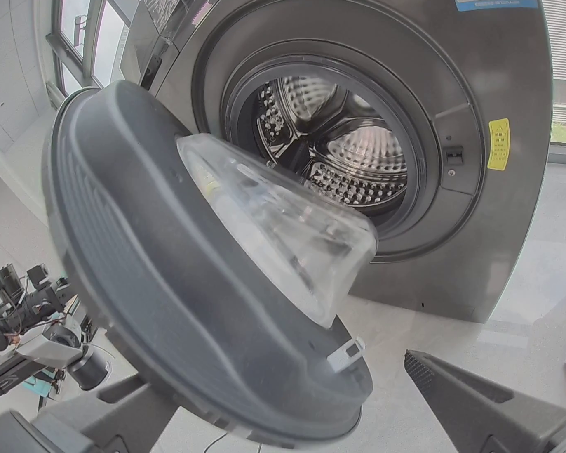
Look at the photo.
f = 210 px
Which is the closer of the two, the spot at pixel (271, 57) or the spot at pixel (384, 390)?
Answer: spot at pixel (271, 57)
Which is the closer of the two, the spot at pixel (349, 170) or the spot at pixel (453, 77)?
Answer: spot at pixel (453, 77)
camera-to-spot at pixel (380, 331) minus camera-to-spot at pixel (231, 108) in mm? Number only.
Answer: 213
